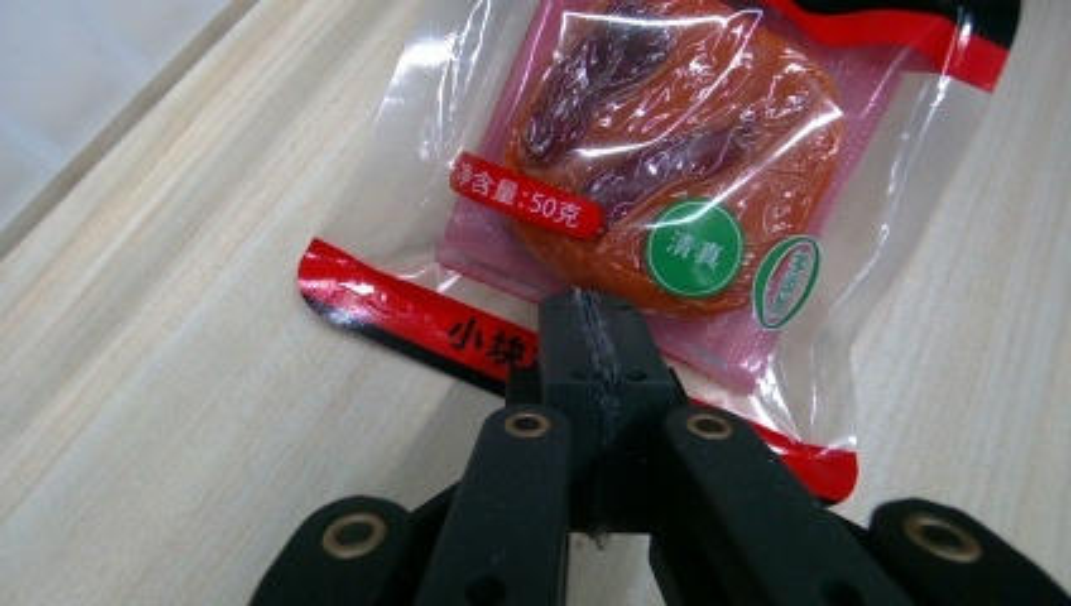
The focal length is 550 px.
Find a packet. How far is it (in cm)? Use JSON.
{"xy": [678, 155], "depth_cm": 10.1}
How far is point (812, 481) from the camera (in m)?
0.11
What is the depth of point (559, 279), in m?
0.10
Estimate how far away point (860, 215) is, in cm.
13.1
